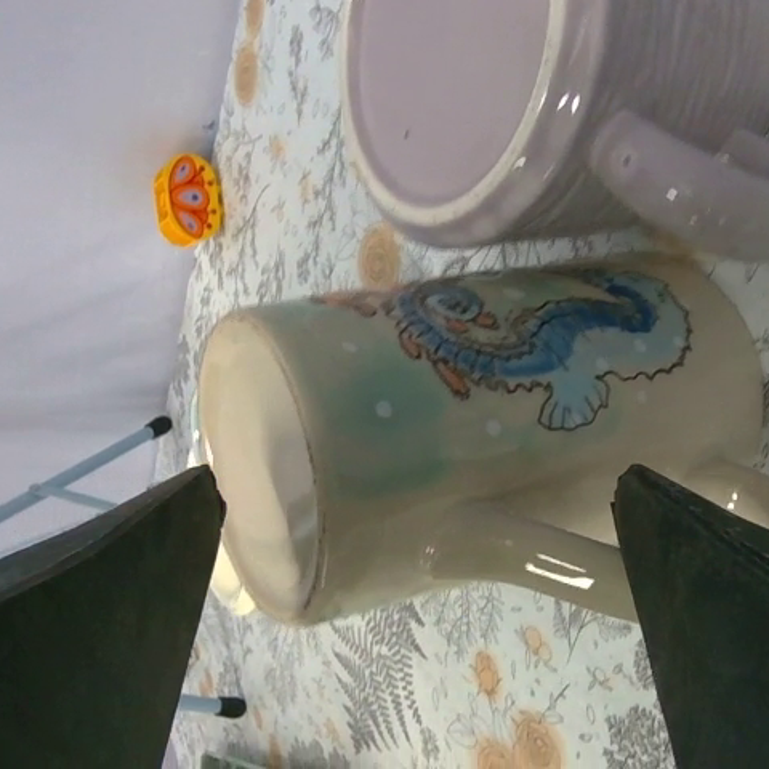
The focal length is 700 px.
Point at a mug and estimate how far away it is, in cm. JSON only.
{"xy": [551, 119], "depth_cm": 14.5}
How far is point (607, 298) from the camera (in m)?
0.186
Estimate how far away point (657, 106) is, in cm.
15.4
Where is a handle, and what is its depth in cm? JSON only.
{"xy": [740, 201], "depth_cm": 13.8}
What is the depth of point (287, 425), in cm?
14.6
